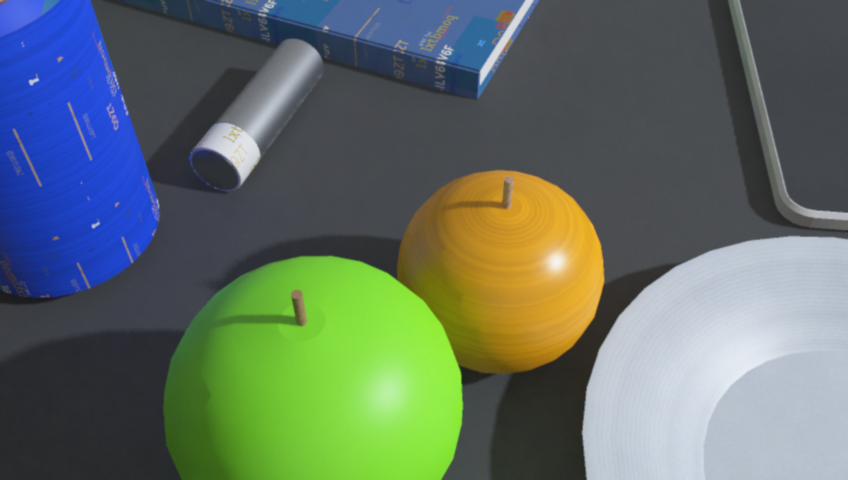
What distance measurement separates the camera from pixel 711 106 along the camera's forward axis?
34.7 cm

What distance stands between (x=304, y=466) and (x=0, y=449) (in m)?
0.117

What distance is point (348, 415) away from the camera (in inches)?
7.18

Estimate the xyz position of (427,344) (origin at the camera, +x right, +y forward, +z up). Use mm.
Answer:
(1, 200, -25)

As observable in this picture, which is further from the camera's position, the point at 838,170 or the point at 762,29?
the point at 762,29

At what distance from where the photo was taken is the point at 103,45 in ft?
0.815

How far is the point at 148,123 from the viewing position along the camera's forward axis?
0.340 metres

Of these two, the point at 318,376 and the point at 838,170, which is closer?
the point at 318,376

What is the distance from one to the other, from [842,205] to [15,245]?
274 millimetres

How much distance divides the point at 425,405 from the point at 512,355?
0.047m

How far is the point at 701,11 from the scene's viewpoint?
392 millimetres

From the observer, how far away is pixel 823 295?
268mm

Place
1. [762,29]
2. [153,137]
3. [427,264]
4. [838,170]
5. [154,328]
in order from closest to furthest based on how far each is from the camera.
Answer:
[427,264] → [154,328] → [838,170] → [153,137] → [762,29]

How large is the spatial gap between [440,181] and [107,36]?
0.174 metres

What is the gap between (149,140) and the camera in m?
0.334

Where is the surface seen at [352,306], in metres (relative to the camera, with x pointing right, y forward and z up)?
(-0.016, 0.196, -0.015)

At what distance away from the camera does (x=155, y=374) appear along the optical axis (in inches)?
10.34

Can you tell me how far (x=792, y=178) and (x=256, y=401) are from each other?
0.716 ft

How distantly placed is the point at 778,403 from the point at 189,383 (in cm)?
16.9

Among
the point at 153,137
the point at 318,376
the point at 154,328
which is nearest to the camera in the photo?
the point at 318,376

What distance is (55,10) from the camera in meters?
0.218

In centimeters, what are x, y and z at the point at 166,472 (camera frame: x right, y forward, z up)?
(-7.3, 24.1, -6.6)
